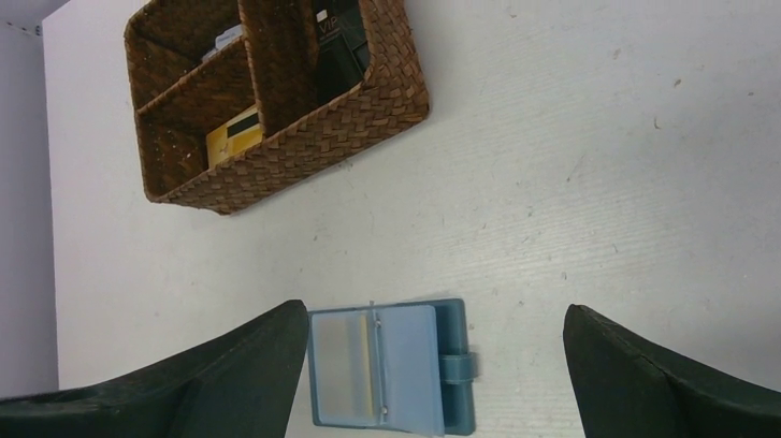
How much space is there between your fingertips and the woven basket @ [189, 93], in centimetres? 38.9 centimetres.
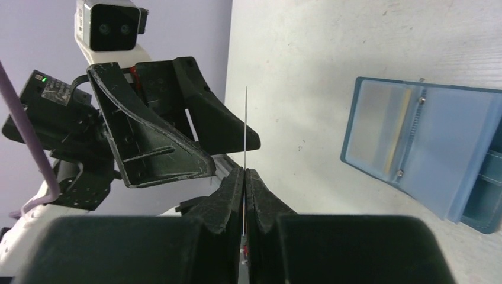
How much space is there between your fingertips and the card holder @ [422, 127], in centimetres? 17.4 centimetres.
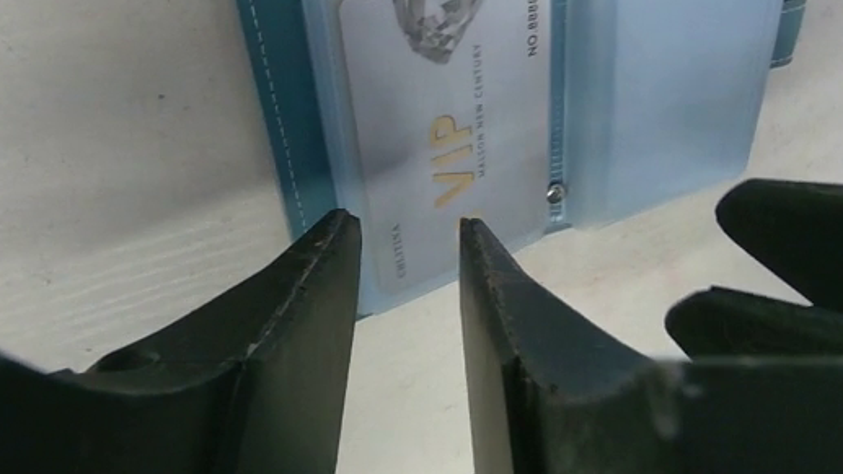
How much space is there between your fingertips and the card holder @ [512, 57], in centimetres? 5.4 centimetres.
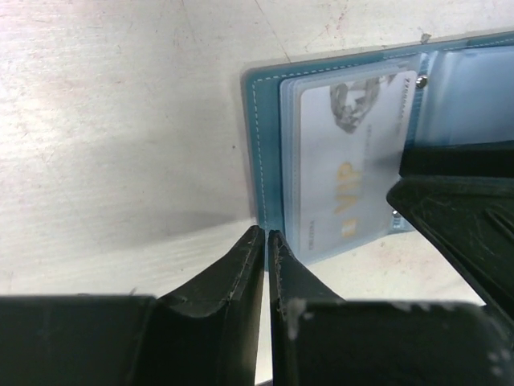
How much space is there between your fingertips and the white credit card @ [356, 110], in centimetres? 6.4 centimetres.
